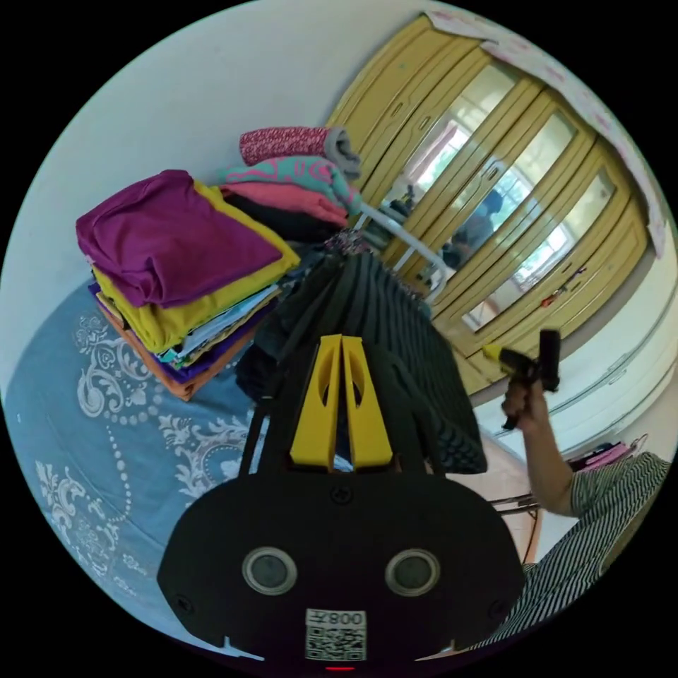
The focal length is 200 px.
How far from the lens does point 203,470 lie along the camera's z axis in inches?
12.16

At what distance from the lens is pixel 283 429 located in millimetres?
70

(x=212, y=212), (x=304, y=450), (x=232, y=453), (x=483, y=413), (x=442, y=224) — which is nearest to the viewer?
(x=304, y=450)

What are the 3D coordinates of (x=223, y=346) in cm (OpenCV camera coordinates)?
(-25.4, 0.4, 38.9)

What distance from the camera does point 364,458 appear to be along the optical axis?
0.06m

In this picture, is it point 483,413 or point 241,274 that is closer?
point 241,274

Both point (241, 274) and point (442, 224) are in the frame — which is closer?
point (241, 274)

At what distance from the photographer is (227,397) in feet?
1.31

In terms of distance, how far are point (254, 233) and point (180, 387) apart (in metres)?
0.33

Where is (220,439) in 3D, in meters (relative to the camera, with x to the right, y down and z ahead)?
(-0.261, 0.207, 0.358)

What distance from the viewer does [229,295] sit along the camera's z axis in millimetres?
271

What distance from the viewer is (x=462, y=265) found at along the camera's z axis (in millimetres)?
1005

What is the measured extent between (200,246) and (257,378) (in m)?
0.23

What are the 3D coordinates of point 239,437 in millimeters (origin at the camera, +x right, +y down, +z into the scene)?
(-225, 206, 379)

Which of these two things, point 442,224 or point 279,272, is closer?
point 279,272

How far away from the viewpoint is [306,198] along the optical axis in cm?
31.0

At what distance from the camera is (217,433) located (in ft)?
1.18

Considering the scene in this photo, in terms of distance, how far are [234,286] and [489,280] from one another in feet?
4.25

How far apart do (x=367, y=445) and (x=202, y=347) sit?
0.39 meters

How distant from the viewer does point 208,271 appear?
9.12 inches

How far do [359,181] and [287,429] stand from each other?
1.14m

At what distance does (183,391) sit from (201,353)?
93 mm

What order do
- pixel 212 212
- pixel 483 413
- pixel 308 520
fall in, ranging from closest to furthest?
1. pixel 308 520
2. pixel 212 212
3. pixel 483 413
